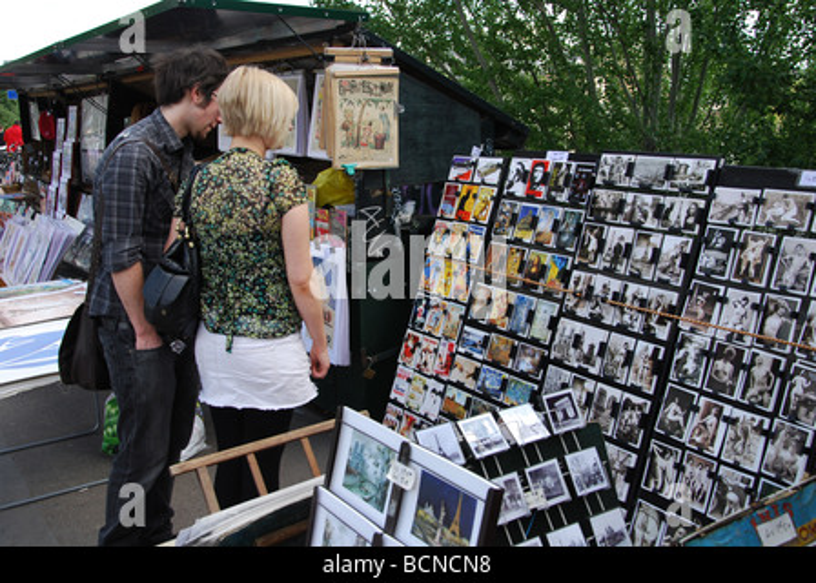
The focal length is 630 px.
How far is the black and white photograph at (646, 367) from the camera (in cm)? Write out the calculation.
Opposite edges: (652, 343), (640, 391)
Real size ≈ 19.7 cm
Size in pixels = √((652 - 640)² + (391 - 343)²) = 49 px
Depth = focal length · real size / size in pixels = 630 · 19.7 / 49 = 253.3 cm
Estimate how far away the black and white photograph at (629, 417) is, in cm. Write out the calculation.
Opposite edges: (637, 396), (625, 444)
Real size ≈ 20.0 cm
Size in pixels = √((637 - 625)² + (444 - 396)²) = 49 px
Depth = focal length · real size / size in pixels = 630 · 20.0 / 49 = 257.1 cm
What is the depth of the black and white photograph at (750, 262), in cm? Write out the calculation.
Opposite edges: (762, 232), (749, 284)
Real size ≈ 19.9 cm
Size in pixels = √((762 - 749)² + (284 - 232)²) = 54 px
Depth = focal length · real size / size in pixels = 630 · 19.9 / 54 = 232.2 cm
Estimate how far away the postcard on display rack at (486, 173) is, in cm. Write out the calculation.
Opposite edges: (474, 171), (502, 171)
Real size ≈ 14.6 cm
Size in pixels = 502 - 474 = 28 px
Depth = focal length · real size / size in pixels = 630 · 14.6 / 28 = 328.5 cm
